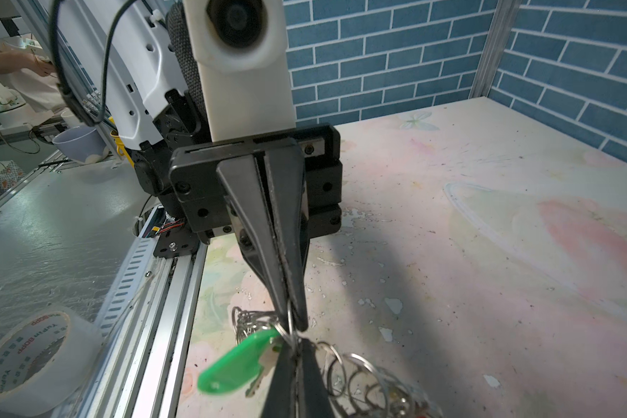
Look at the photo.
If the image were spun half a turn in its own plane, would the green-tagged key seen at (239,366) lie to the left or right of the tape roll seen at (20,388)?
left
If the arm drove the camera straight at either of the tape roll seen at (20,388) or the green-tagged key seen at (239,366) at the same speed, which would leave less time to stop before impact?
the green-tagged key
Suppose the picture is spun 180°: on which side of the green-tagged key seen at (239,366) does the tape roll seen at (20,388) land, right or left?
right
